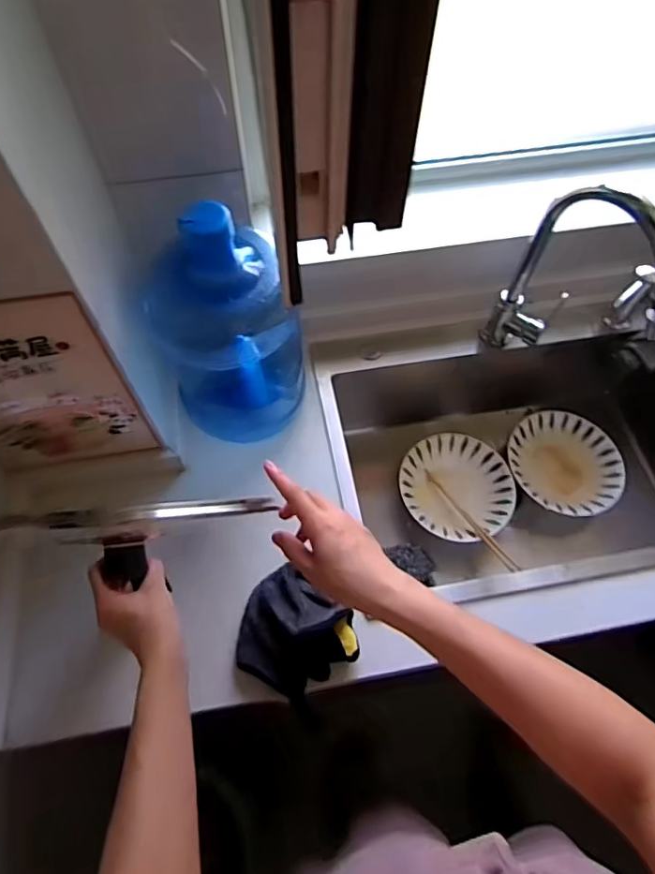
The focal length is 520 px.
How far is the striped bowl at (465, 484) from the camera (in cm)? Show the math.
Opposite edges: (398, 488), (516, 488)
True span ≈ 21.4 cm
Apparent span = 516 - 398 = 118 px
Distance from the camera = focal length · true span / apparent span = 520 · 21.4 / 118 = 94.3 cm
